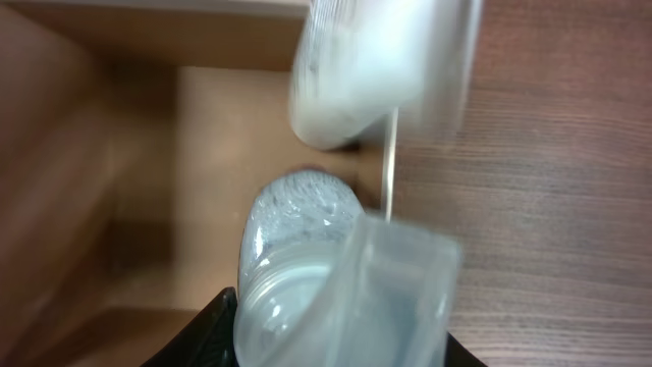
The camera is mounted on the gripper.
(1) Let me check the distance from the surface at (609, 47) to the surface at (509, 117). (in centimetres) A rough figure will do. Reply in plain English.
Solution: A straight line from the surface at (609, 47) to the surface at (509, 117) would be 9 centimeters long.
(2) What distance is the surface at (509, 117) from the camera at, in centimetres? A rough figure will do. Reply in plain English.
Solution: The depth of the surface at (509, 117) is 25 centimeters.
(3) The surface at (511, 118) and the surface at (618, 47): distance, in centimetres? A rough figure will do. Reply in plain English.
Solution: The direct distance between the surface at (511, 118) and the surface at (618, 47) works out to 10 centimeters.
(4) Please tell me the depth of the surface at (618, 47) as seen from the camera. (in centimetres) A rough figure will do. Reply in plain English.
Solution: The z-distance from the camera to the surface at (618, 47) is 25 centimeters.
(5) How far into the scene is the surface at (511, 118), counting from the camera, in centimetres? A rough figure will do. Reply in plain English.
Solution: Seen from the camera, the surface at (511, 118) lies at a depth of 25 centimeters.
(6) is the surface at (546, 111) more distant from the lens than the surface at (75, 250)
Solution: Yes.
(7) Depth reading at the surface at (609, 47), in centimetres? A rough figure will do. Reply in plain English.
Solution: Relative to the camera, the surface at (609, 47) sits at a depth of 25 centimeters.
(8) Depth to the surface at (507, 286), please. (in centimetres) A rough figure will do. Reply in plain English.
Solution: The depth of the surface at (507, 286) is 26 centimeters.
